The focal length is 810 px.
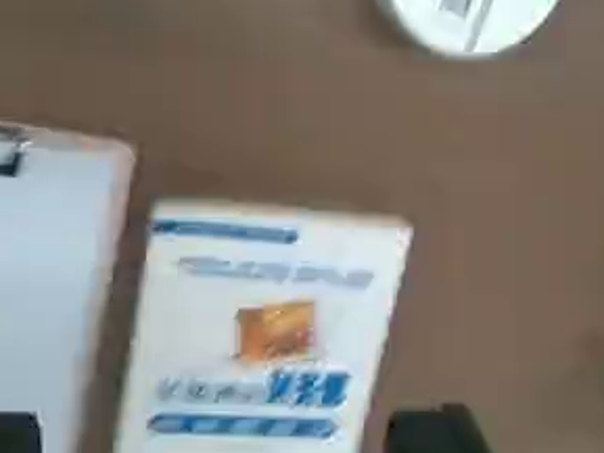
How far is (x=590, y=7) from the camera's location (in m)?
0.525

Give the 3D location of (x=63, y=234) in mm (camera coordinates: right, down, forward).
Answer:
(-144, 5, 485)

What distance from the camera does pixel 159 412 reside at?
54.8cm

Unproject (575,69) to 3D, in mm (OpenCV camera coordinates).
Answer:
(183, -105, 541)

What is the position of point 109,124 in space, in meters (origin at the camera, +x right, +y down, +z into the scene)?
(-0.114, -0.061, 0.473)

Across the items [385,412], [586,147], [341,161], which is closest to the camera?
[341,161]

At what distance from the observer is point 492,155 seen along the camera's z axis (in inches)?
21.66

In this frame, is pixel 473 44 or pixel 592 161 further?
pixel 592 161

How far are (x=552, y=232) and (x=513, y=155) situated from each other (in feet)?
0.238

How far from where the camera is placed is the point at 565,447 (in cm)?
67.6

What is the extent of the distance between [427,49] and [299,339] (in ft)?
0.684

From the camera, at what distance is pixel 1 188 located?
464 mm

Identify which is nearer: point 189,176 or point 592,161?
point 189,176

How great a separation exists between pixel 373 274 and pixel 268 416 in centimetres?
12.5

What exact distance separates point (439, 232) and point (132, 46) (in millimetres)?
244

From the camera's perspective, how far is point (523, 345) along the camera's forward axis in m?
0.622

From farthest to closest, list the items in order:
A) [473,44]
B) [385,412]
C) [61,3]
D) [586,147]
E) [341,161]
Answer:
[385,412], [586,147], [341,161], [473,44], [61,3]

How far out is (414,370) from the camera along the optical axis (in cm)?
60.4

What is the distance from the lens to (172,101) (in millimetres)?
477

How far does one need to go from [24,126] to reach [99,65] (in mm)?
56

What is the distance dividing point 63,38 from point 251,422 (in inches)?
11.34

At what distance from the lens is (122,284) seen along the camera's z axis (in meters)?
0.515

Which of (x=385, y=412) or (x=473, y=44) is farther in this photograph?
(x=385, y=412)
